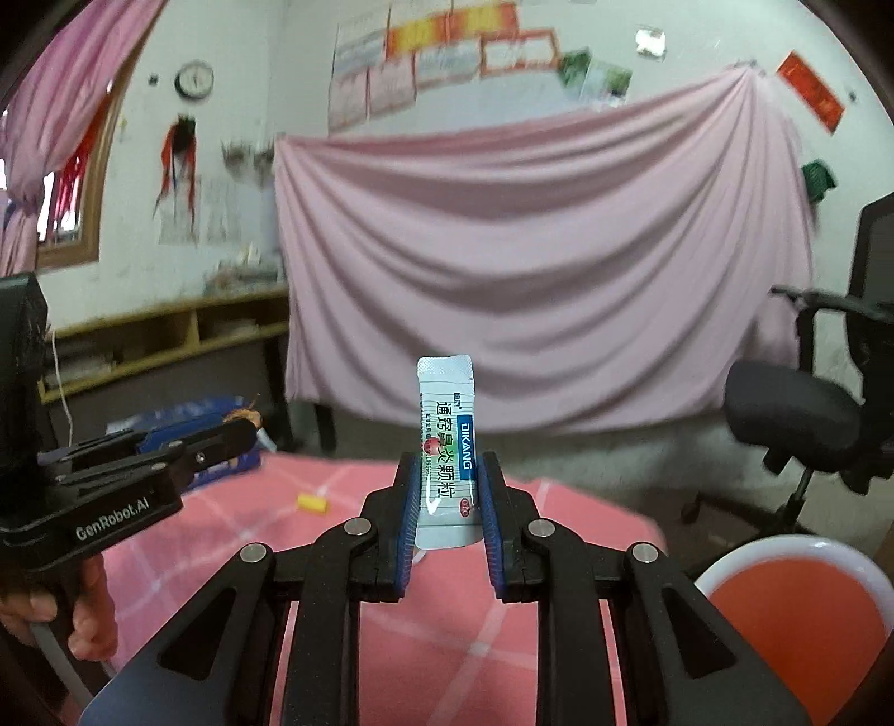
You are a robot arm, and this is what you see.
Quick check: the white sachet wider than 0.92 cm?
(a) No
(b) Yes
b
I need the actual distance from the yellow cylinder seen at column 312, row 502 to the white sachet seen at column 447, row 447, not the on-screen one.
(a) 13.1 cm
(b) 22.9 cm
b
How far away from the viewer does the yellow cylinder sit?
(a) 13.7 cm
(b) 29.1 cm
b
